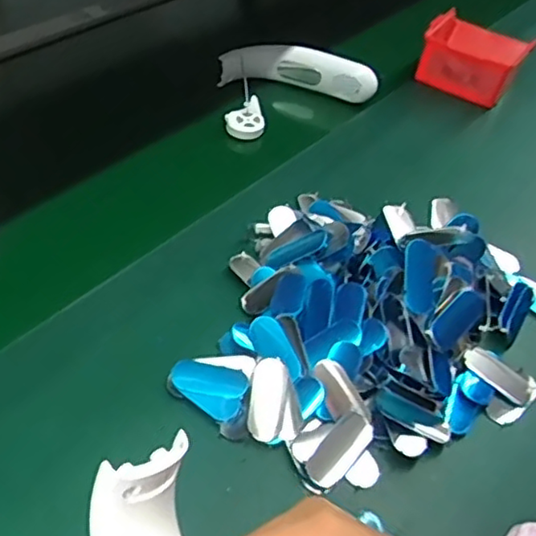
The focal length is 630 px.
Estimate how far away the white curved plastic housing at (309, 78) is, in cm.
80.8
